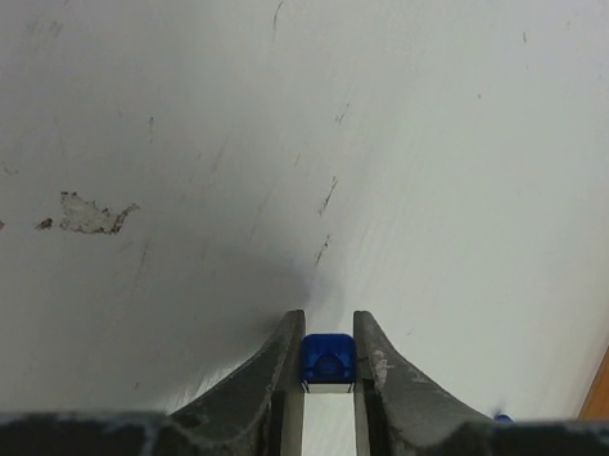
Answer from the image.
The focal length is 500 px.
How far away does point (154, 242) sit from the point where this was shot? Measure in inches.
4.7in
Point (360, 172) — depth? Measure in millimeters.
154mm
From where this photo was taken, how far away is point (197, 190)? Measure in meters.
0.123m
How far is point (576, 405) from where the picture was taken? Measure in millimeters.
319mm
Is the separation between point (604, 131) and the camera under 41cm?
yes
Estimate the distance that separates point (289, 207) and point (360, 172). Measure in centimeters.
2.8cm
